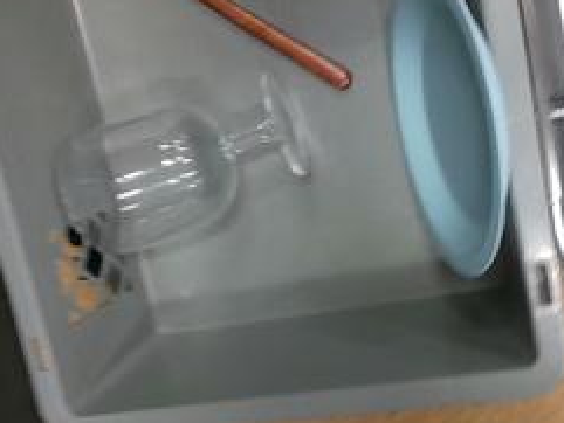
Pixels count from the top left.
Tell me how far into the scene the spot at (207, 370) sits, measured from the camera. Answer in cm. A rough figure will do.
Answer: ~45 cm
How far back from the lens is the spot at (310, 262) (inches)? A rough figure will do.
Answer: ~19 in
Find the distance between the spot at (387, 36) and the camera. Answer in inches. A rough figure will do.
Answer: ~18 in
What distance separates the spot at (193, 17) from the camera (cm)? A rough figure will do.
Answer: ~48 cm
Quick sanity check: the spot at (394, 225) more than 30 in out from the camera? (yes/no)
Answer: no
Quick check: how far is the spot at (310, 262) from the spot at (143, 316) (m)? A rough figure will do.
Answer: ~0.13 m
